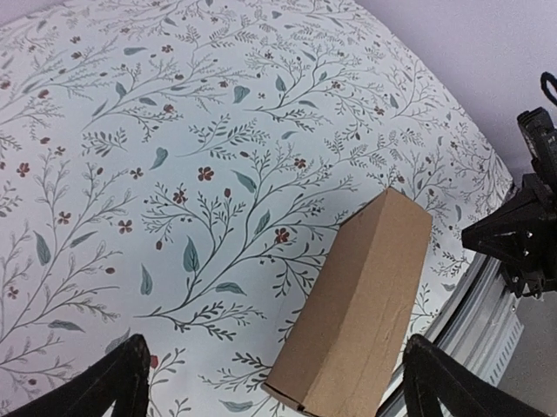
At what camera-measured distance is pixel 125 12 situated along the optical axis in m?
0.353

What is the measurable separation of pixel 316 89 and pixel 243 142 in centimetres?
14.9

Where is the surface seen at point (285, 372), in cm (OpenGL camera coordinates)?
(0.8, -12.6, -19.7)

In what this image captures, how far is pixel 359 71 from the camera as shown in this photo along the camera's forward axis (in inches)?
17.30

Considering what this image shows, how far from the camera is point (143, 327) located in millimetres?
213

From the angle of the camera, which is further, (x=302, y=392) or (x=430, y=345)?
(x=302, y=392)

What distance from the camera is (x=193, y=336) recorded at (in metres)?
0.223

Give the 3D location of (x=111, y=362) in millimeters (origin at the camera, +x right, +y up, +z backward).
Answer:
(-48, -47, -70)

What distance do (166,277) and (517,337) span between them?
19.65 inches

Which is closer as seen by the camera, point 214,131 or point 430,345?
point 430,345

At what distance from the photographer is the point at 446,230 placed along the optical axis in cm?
35.7

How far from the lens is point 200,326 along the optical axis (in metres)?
0.229

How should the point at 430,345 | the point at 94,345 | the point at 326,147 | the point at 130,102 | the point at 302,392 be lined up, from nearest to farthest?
the point at 430,345 → the point at 302,392 → the point at 94,345 → the point at 130,102 → the point at 326,147

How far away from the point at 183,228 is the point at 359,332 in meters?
0.173

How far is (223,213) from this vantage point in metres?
0.276

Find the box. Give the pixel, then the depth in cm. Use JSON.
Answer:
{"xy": [365, 305], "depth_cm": 18.0}

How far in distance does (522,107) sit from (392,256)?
1.816 ft

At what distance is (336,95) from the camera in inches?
15.51
